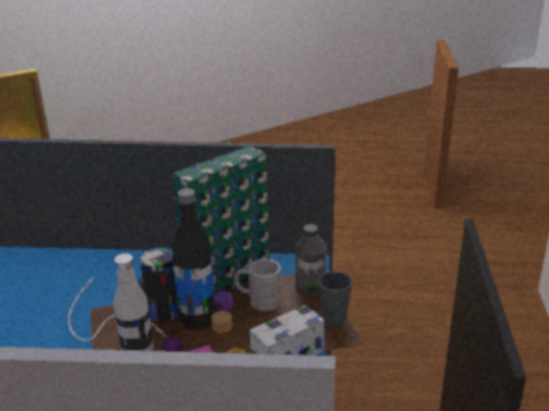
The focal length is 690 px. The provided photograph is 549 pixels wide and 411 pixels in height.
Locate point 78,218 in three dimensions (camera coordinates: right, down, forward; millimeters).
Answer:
(-530, 36, 1914)

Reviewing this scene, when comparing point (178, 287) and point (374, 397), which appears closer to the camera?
point (178, 287)

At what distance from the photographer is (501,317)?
1284mm

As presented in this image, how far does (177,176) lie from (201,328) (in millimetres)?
317

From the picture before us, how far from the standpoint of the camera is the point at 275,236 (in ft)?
6.20

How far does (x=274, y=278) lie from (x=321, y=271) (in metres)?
0.11

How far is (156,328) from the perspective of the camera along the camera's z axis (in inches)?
56.69

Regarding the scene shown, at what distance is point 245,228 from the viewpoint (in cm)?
152.2

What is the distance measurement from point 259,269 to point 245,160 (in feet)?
0.79

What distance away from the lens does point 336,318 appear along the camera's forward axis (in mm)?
1417

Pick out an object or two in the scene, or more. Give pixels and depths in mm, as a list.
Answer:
- cup (334, 299): 1387 mm
- jar (159, 284): 1410 mm
- box (230, 210): 1472 mm
- mug (262, 285): 1456 mm

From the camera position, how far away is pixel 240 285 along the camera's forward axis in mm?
1511

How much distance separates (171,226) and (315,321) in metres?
0.70

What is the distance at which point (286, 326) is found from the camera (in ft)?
4.31

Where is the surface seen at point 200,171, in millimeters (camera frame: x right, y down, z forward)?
(-149, -67, 1409)

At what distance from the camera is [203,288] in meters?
1.39
